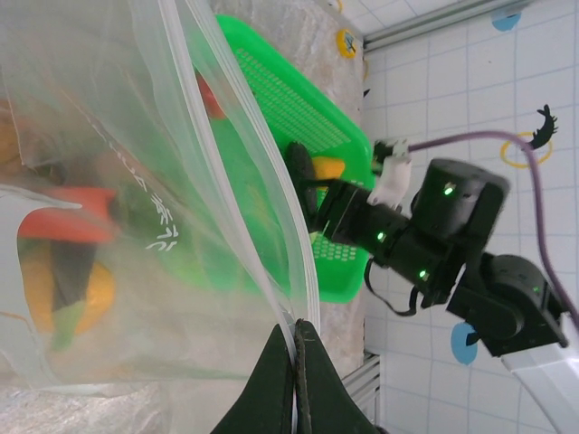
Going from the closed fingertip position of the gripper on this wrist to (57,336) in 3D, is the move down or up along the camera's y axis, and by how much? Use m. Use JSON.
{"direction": "down", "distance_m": 0.067}

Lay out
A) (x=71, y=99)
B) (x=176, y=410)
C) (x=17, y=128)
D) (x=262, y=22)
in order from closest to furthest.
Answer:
1. (x=17, y=128)
2. (x=71, y=99)
3. (x=176, y=410)
4. (x=262, y=22)

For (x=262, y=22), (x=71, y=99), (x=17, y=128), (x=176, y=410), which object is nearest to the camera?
(x=17, y=128)

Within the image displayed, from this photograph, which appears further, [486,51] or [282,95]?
[486,51]

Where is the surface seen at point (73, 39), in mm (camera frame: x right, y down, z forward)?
(-192, -160, 313)

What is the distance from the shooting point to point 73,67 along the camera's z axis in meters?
0.31

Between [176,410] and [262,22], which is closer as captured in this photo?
[176,410]

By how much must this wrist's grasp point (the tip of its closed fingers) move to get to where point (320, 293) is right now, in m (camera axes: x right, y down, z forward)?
(0.043, 0.069, 0.390)

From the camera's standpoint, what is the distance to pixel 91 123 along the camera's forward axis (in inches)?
12.39

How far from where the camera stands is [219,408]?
430 mm

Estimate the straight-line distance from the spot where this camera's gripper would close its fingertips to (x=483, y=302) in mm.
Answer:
254

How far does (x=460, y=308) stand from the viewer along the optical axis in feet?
1.00

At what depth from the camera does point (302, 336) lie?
0.08 metres

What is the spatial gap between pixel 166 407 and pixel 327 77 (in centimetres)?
58.4

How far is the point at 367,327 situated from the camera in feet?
2.76

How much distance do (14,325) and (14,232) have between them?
0.239 feet

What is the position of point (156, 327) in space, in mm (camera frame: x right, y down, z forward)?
(-133, 109, 354)

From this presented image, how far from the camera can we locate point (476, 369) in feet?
2.29

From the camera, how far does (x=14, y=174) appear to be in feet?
0.91

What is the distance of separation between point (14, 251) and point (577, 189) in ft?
2.59

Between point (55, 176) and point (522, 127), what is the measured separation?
2.432ft

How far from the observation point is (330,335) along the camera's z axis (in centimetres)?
66.0

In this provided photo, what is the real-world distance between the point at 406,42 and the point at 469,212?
635 mm

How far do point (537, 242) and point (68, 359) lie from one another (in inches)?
28.78

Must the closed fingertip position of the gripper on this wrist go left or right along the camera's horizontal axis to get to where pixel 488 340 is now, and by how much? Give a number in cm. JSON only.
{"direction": "right", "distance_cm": 17.0}

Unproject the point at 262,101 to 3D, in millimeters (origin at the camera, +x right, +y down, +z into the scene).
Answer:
(-33, -149, 451)

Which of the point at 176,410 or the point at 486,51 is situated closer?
the point at 176,410
